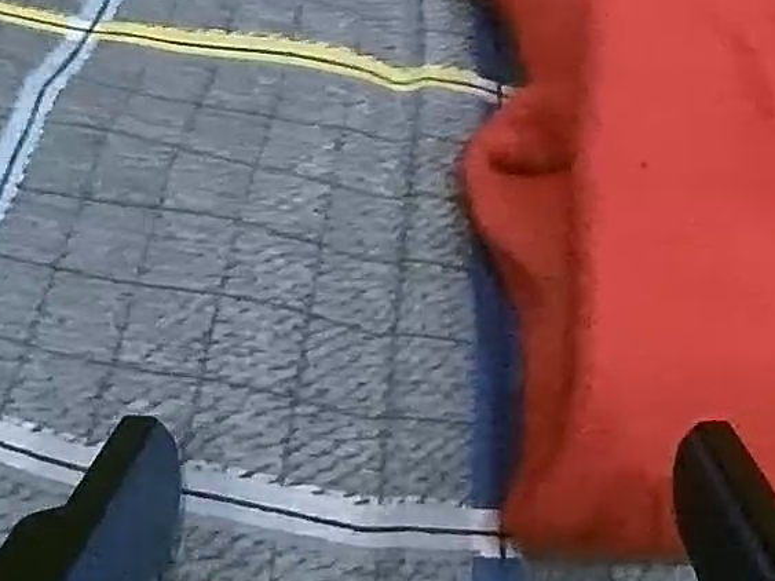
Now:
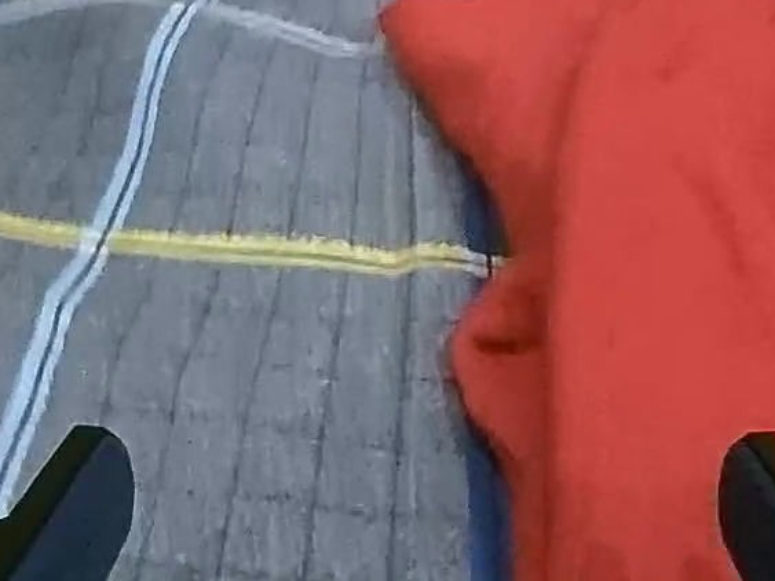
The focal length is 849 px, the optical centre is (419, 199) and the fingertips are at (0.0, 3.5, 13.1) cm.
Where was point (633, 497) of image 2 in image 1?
[658, 337]
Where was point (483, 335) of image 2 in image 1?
[499, 155]
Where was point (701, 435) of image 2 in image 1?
[728, 280]
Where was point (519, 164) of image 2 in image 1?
out of view
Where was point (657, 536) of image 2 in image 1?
[680, 381]
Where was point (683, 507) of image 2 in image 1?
[708, 357]
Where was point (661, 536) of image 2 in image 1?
[685, 382]
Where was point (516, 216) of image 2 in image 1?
[534, 48]
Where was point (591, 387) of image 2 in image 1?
[620, 212]
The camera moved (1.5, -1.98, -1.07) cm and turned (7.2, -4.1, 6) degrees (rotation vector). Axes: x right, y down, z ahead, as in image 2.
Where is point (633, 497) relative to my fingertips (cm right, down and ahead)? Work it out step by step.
Same point in image 1: (658, 337)
Lens distortion: noticeable, but triangulation still works here
Corrected for the turn = (658, 337) rotated by (-7.2, 4.1, -6) degrees = (752, 423)
Disparity in x = 752 − 633 = 119 px
Pixels from centre = 752 − 419 = 333 px
Depth = (focal length × move right − pixels from centre × move ahead) ÷ disparity = (849 × 1.5 − 333 × (-1.07)) ÷ 119 = (1273.5 − (-356.31)) ÷ 119 = 1629.81 ÷ 119 = 13.7 cm
Right of the camera ≈ 3.7 cm
Down from the camera ≈ 5.2 cm
Offset = (right, down, depth) − fingertips = (3.7, 5.2, 13.7) − (0.0, 3.5, 13.1) = (3.7, 1.7, 0.6) cm
Would closing now pinch that exact spot? maybe
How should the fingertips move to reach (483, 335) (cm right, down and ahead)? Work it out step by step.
Same point in image 1: (499, 155)
Lens distortion: small
Corrected for the turn = (499, 155) rotated by (-7.2, 4.1, -6) degrees = (561, 250)
Disparity in y = 250 − 335 = -85 px
Pixels from centre = 250 − 199 = 51 px
Depth = (focal length × move down − pixels from centre × move ahead) ÷ disparity = (849 × (-1.98) − 51 × (-1.07)) ÷ (-85) = (-1681.02 − (-54.57)) ÷ (-85) = -1626.45 ÷ (-85) = 19.1 cm
Right of the camera = (x − centre x) × depth ÷ focal length = (483 − 419) × 19.1 ÷ 849 = 1.4 cm
Down from the camera = (y − centre y) × depth ÷ focal length = (335 − 199) × 19.1 ÷ 849 = 3.1 cm
Offset = (right, down, depth) − fingertips = (1.4, 3.1, 19.1) − (0.0, 3.5, 13.1) = (1.4, -0.4, 6.0) cm
Would closing now pinch that exact spot? no
